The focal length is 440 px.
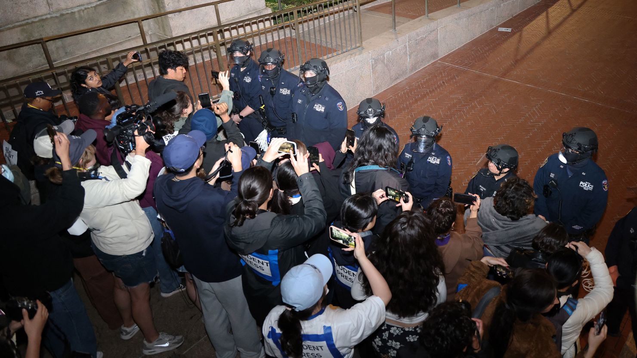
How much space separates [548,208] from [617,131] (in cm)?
488

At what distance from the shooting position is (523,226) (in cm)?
416

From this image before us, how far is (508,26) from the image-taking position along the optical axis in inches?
562

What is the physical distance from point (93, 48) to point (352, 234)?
1027 cm

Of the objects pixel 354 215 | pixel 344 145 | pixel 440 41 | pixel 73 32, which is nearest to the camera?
pixel 354 215

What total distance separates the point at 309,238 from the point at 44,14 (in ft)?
32.9

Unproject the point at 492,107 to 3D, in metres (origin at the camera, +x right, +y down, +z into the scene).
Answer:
(3.98, -1.65, 9.98)

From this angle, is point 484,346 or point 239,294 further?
point 239,294

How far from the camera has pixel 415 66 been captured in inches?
470

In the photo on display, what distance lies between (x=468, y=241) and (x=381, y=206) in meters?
0.84

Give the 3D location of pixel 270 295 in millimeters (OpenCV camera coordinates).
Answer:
(-404, 986, 3666)

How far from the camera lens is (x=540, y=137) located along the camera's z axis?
8703mm

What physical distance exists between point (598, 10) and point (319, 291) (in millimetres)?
16639

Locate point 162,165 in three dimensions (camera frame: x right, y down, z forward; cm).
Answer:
(-175, -15, 487)

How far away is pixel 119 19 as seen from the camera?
439 inches

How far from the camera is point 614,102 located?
9680 mm

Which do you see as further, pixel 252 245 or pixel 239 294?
pixel 239 294

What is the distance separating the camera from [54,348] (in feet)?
13.5

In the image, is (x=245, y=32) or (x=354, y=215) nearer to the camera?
(x=354, y=215)

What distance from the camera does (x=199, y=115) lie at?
457cm

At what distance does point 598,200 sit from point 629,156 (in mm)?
4131

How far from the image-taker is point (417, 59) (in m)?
11.9

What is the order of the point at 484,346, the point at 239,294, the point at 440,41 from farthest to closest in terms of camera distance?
the point at 440,41
the point at 239,294
the point at 484,346
